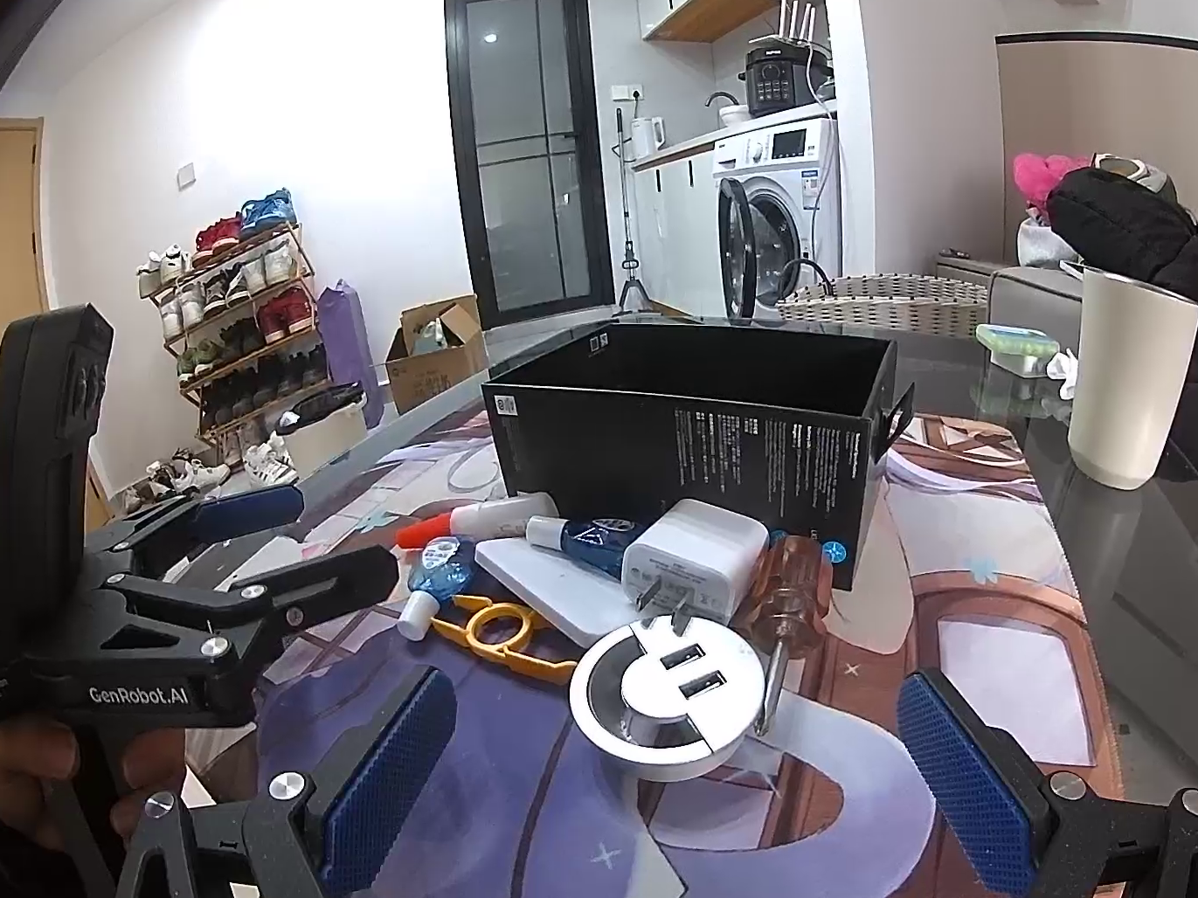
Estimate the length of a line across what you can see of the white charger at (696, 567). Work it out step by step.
Actual span: about 4.4 cm
Edge pixels: (631, 543), (749, 587)
Span in pixels = sqrt((749 - 631)^2 + (587 - 543)^2) = 126 px
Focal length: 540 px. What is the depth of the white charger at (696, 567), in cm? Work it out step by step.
Depth = focal length * actual span / span in pixels = 540 * 4.4 / 126 = 18.9 cm
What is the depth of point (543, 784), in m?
0.146
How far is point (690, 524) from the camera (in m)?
0.200
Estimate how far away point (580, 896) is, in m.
0.115
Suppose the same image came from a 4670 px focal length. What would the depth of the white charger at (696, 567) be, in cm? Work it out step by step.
Depth = focal length * actual span / span in pixels = 4670 * 4.4 / 126 = 163.1 cm
